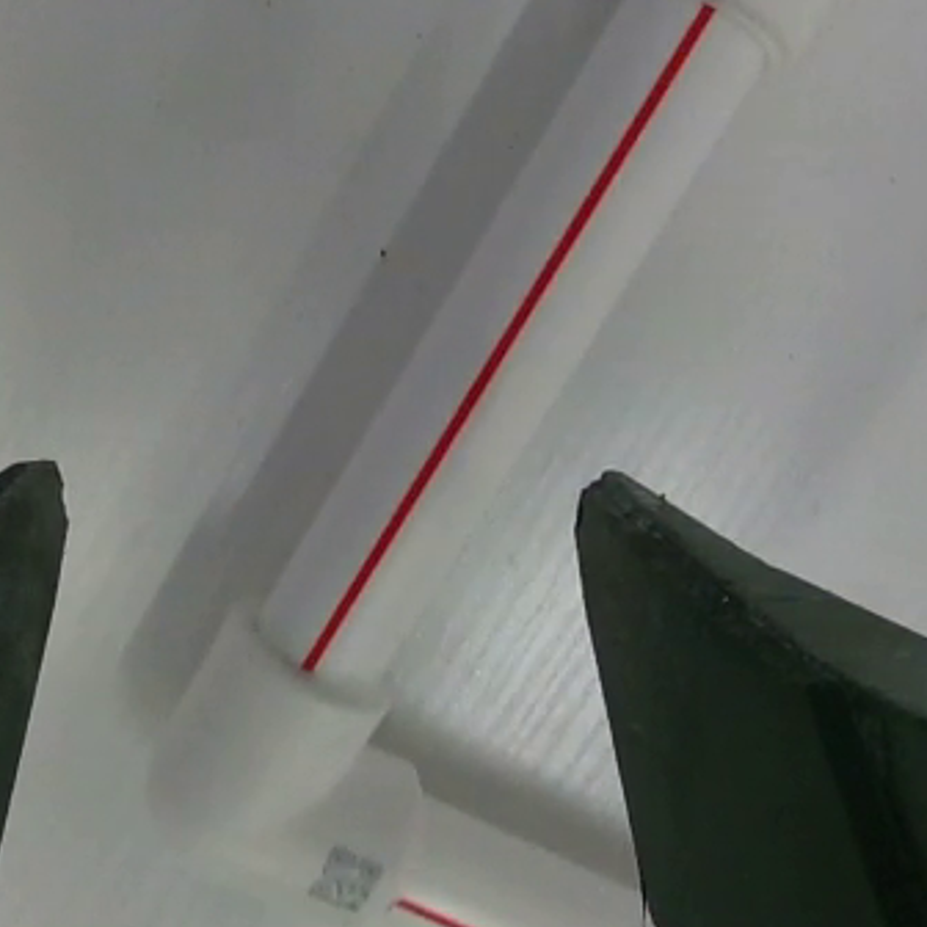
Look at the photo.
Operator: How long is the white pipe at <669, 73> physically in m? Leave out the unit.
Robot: 0.127
